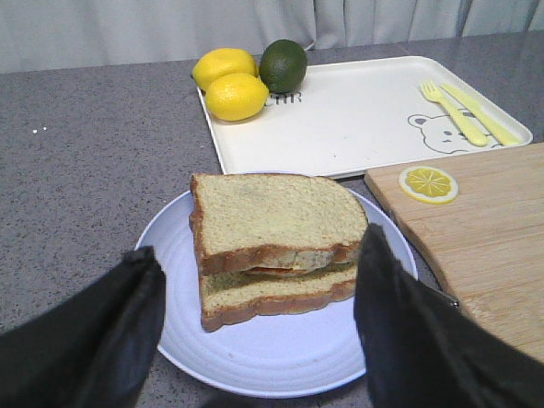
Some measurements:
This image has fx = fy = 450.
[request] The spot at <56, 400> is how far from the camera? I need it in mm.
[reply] 68
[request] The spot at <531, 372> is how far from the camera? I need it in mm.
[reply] 70
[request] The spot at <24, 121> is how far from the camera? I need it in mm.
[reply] 572
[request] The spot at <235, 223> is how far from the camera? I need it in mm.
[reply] 346
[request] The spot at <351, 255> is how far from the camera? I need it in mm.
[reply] 350
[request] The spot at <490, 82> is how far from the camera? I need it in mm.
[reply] 681
